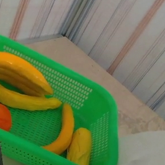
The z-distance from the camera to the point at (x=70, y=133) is 493mm.
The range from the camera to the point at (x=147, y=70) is 847mm.
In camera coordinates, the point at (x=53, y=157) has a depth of 357mm.
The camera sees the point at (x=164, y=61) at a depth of 806mm.
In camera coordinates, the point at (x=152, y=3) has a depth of 769mm.
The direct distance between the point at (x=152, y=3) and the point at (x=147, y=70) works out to 248mm.
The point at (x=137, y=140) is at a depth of 406mm.
